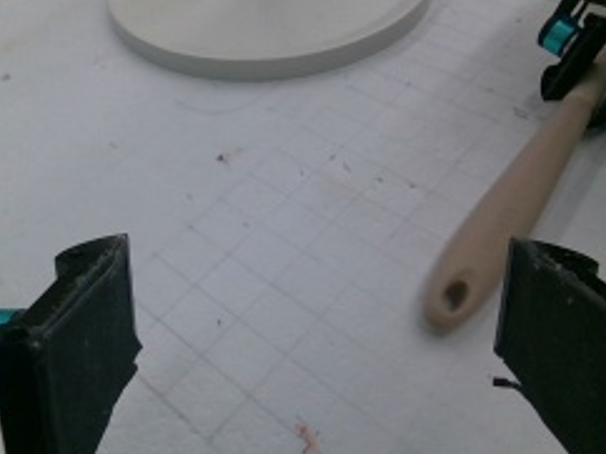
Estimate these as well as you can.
Q1. How broad is the handle at column 472, row 264, in mm?
A1. 21

